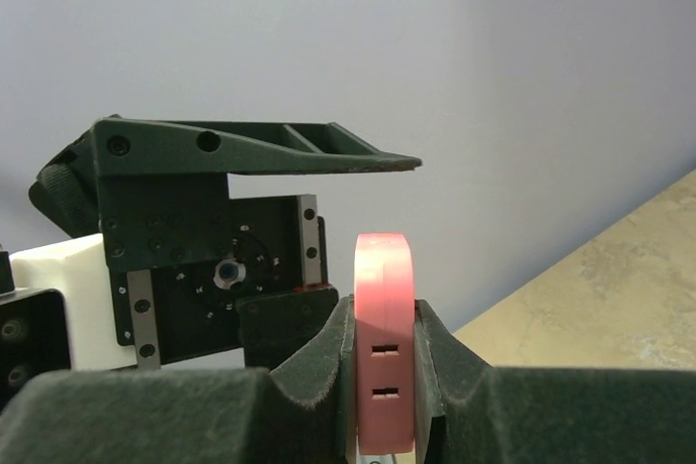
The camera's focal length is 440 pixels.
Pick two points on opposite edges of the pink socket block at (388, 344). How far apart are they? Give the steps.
Actual size ≈ 1.2 cm
Opposite edges: (356, 344), (413, 344)
Size in pixels = 413 - 356 = 57 px
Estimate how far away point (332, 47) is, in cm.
56.3
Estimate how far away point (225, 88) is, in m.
0.553
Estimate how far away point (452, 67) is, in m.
0.604
